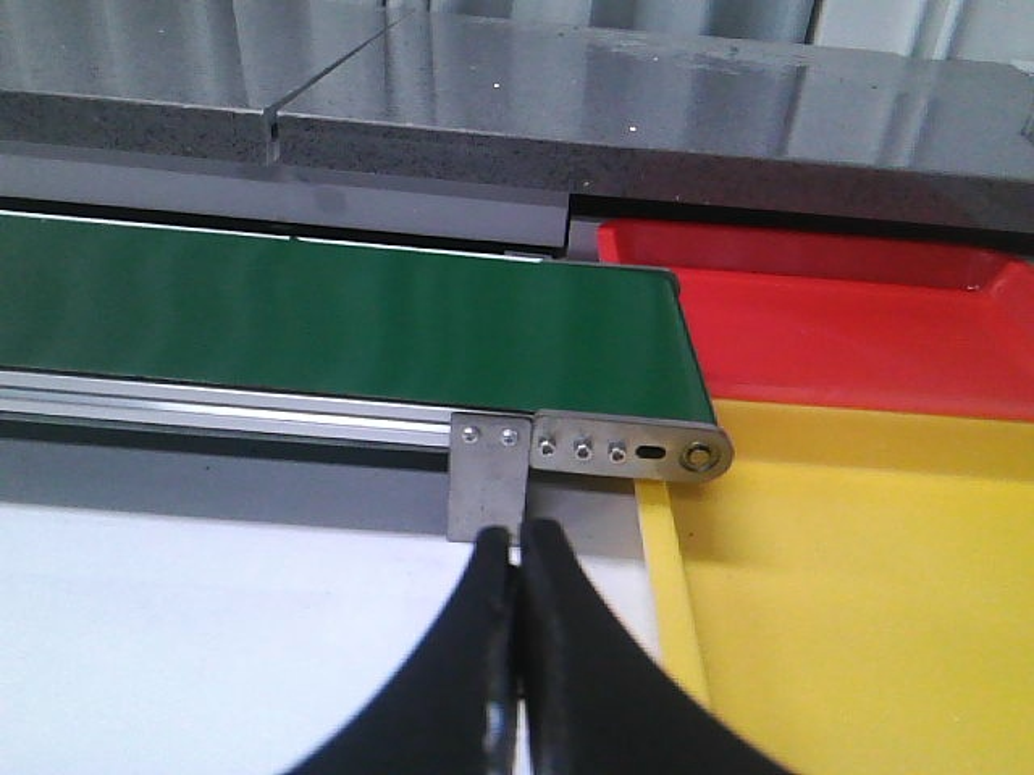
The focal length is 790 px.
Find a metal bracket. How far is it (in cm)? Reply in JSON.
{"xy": [490, 444], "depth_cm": 32.4}
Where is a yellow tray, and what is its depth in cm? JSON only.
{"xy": [845, 582], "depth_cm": 34.4}
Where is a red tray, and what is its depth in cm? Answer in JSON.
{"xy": [802, 318], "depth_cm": 56.0}
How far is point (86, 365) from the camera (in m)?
0.325
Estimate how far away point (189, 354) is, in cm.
33.8
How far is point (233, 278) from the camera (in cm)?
40.2
